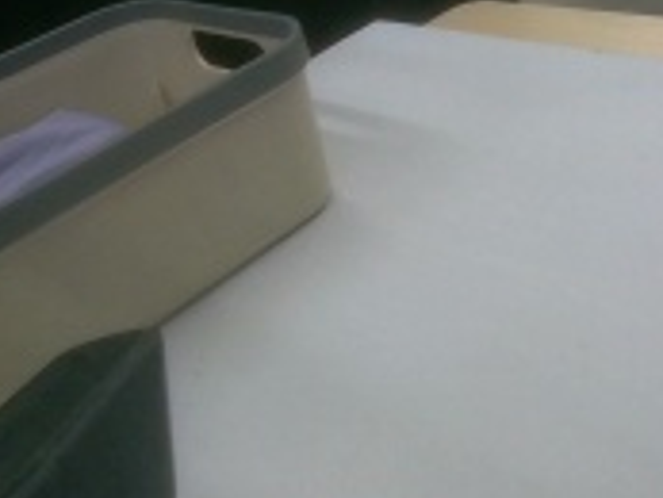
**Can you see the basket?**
yes

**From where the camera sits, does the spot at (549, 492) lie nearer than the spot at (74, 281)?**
yes

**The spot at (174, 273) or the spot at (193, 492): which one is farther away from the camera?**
The spot at (174, 273).

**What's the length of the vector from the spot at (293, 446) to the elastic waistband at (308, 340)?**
I don't see the elastic waistband anywhere in the frame.

